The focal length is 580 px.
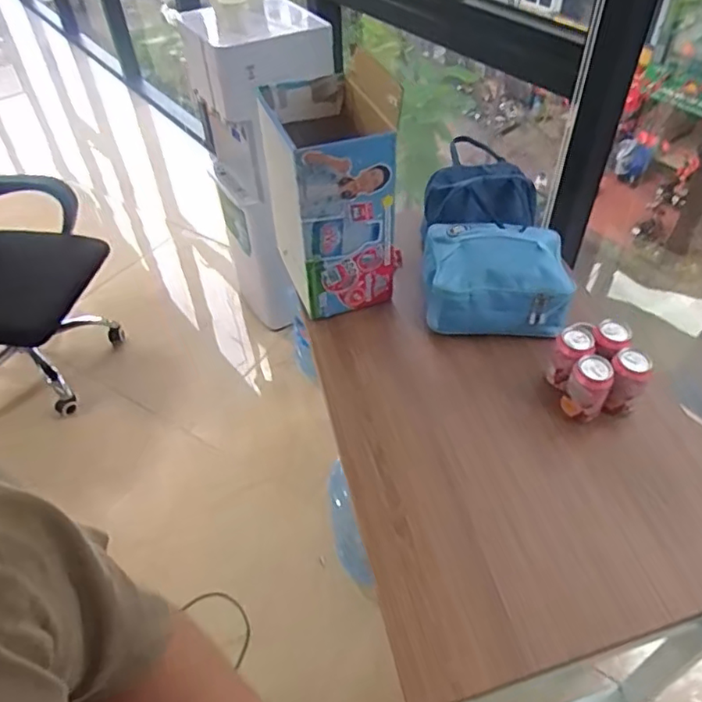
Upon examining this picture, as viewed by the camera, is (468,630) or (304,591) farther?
(304,591)

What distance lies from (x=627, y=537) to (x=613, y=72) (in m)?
0.953

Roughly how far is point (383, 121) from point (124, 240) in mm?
1938

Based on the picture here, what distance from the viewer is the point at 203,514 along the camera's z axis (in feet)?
5.962

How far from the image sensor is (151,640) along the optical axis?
38.5cm

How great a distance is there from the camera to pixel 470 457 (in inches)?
36.52

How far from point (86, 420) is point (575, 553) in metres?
1.659

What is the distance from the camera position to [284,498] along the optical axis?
5.832ft

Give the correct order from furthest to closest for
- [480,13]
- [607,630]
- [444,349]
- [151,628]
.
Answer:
[480,13] > [444,349] > [607,630] > [151,628]

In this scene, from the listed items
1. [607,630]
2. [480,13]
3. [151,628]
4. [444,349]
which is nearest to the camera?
[151,628]

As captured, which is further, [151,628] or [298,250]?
[298,250]

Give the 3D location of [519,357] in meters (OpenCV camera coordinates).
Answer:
(0.313, 0.011, 1.049)

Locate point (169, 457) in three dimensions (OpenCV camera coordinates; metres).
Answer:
(-0.567, 0.334, 1.899)

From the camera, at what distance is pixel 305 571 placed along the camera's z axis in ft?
5.385

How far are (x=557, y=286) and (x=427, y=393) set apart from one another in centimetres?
30.7

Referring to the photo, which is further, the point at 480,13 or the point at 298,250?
the point at 480,13

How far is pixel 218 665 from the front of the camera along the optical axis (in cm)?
46.1

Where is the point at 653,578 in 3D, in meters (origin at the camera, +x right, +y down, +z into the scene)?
(0.423, 0.316, 0.794)

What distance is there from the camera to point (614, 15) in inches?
42.36

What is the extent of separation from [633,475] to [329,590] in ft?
3.145

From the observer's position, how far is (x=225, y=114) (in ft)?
5.255

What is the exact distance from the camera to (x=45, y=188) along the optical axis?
1.895 metres

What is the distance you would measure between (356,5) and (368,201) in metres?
0.969
